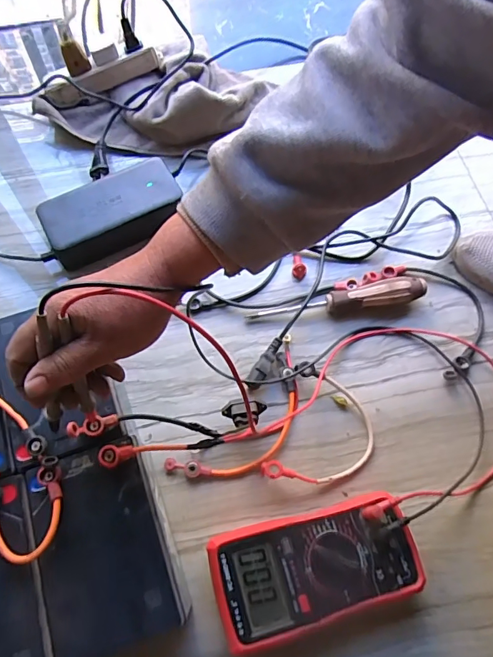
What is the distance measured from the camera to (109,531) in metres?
0.355

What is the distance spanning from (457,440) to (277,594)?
0.246m

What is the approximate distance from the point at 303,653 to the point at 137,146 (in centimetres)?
62.1

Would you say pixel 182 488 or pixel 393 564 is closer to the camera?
pixel 393 564

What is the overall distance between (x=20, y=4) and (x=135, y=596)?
942 mm

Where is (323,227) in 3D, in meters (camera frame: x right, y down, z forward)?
(0.051, -0.069, 0.313)

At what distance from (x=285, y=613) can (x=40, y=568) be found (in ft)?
0.665

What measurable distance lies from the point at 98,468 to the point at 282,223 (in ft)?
0.817

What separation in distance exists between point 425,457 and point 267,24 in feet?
2.329

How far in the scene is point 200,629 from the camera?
420mm

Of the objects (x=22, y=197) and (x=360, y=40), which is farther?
(x=22, y=197)

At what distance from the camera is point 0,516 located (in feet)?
1.158

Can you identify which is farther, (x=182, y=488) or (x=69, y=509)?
(x=182, y=488)

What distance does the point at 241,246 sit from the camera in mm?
296

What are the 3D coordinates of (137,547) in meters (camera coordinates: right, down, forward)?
(-0.086, 0.171, 0.351)

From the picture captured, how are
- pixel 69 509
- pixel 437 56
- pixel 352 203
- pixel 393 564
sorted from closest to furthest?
pixel 437 56
pixel 352 203
pixel 69 509
pixel 393 564

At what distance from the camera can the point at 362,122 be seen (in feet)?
0.852

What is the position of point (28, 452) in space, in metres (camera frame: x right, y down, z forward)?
(-0.185, 0.104, 0.371)

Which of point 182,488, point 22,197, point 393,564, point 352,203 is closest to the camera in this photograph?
point 352,203

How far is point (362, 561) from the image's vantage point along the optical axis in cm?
40.8

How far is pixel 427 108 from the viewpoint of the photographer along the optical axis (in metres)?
0.249

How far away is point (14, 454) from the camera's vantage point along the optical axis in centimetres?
37.6

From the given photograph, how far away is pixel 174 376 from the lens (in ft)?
1.671
